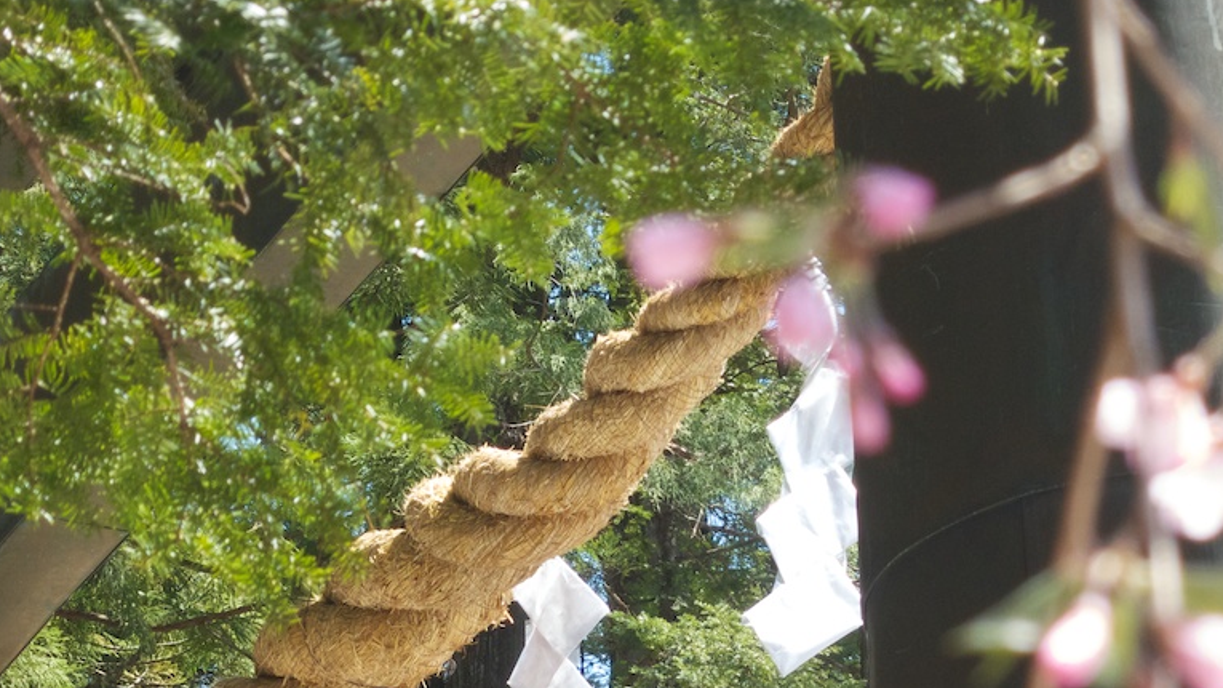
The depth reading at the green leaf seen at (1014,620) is 0.6 m.
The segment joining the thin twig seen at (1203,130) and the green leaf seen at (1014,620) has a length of 0.1 m.
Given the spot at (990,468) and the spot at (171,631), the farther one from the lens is the spot at (171,631).
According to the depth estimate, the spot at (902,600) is 1.5 m from the camera.
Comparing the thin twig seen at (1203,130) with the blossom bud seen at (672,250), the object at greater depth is the blossom bud.
